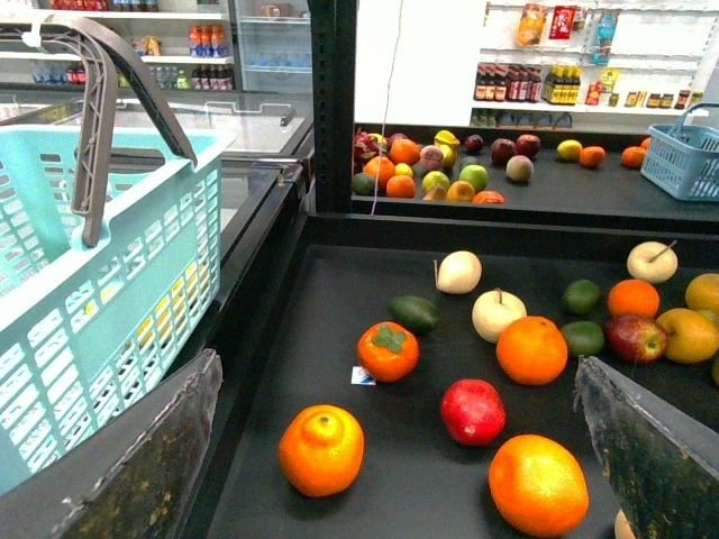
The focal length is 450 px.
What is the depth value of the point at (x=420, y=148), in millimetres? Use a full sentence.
The point at (x=420, y=148) sits 1574 millimetres from the camera.
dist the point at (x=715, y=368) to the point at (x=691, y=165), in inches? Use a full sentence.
Between the point at (x=715, y=368) and the point at (x=691, y=165), the distance is 33.0 inches.
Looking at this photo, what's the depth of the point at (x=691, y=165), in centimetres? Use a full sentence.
From the lens, the point at (x=691, y=165) is about 124.9 centimetres away.
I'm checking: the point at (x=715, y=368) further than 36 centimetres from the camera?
Yes.
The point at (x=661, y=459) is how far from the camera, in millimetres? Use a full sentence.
The point at (x=661, y=459) appears at a camera distance of 76 millimetres.
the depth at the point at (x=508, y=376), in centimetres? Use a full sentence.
The point at (x=508, y=376) sits 66.2 centimetres from the camera.
